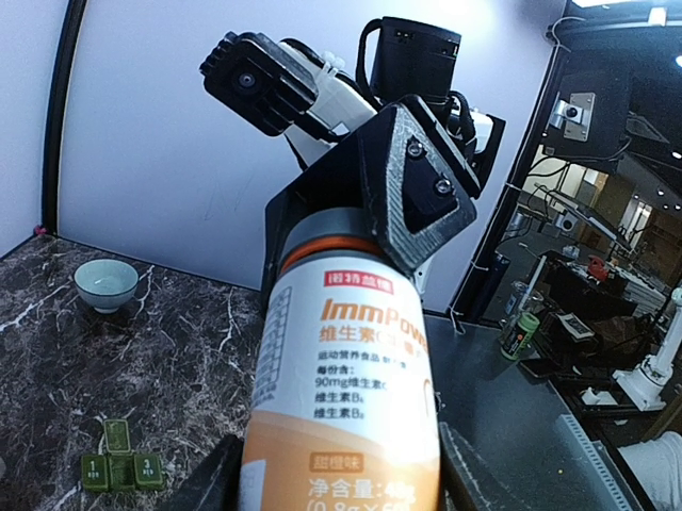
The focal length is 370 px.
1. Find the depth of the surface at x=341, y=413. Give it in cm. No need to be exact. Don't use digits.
Seven centimetres.
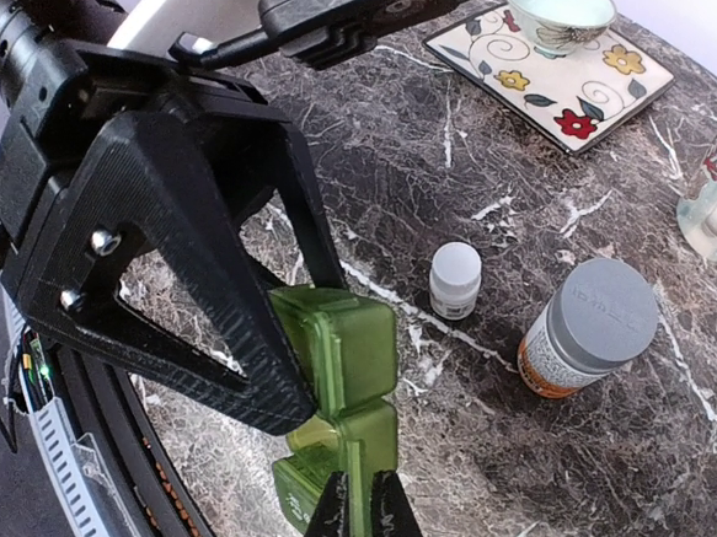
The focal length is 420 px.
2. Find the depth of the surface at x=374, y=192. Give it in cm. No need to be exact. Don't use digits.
Thirty-four centimetres.
